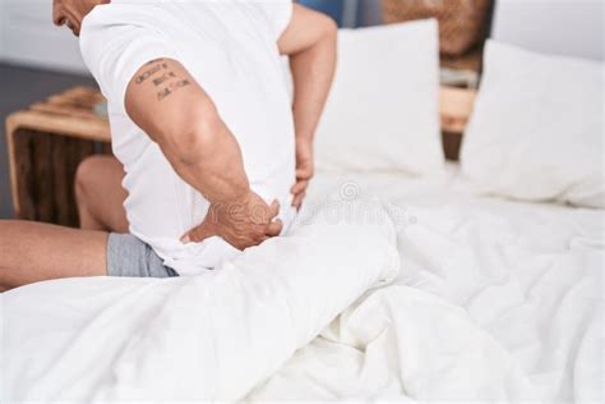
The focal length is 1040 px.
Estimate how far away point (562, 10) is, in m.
3.39
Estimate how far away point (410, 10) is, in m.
4.20
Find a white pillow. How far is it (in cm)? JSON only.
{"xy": [384, 101], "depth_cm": 307.3}
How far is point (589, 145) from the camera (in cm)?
285.4
